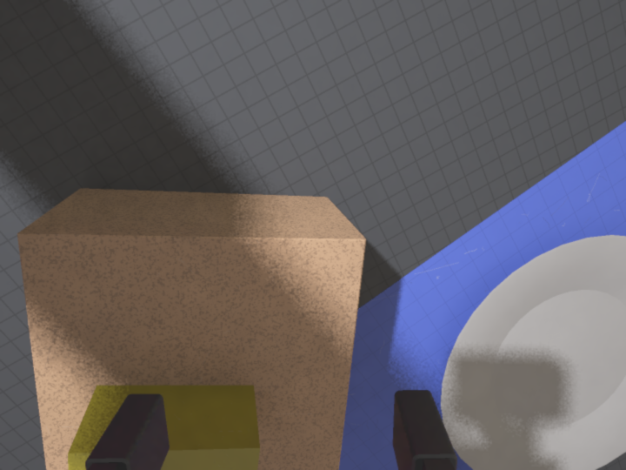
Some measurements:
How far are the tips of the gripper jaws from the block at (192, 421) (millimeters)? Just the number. 121
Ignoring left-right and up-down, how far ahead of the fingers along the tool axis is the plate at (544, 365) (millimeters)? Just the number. 263
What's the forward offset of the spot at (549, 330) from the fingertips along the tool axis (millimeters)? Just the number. 262
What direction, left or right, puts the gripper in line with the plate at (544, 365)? right
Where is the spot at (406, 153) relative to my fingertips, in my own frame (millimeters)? right: 75, up: 41 and forward: 234
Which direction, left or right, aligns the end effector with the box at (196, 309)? left
